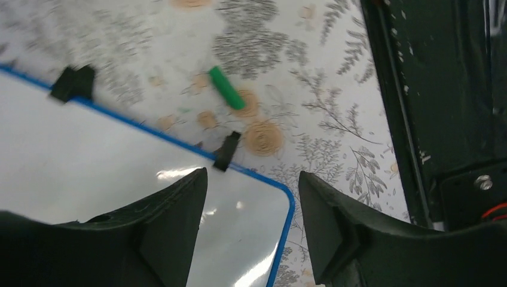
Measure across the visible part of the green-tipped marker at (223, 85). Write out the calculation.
Actual size ≈ 4.2 cm
Edge pixels: (211, 69), (240, 109)
Size in the image = √((240 − 211)² + (109 − 69)²) = 49 px
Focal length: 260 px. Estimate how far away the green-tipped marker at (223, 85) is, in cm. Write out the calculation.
Distance = focal length × actual size / size in the image = 260 × 4.2 / 49 = 22.3 cm
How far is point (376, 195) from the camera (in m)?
0.282
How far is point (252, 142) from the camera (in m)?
0.258
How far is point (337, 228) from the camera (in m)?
0.077
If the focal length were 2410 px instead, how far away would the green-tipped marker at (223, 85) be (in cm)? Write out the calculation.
Distance = focal length × actual size / size in the image = 2410 × 4.2 / 49 = 206.6 cm
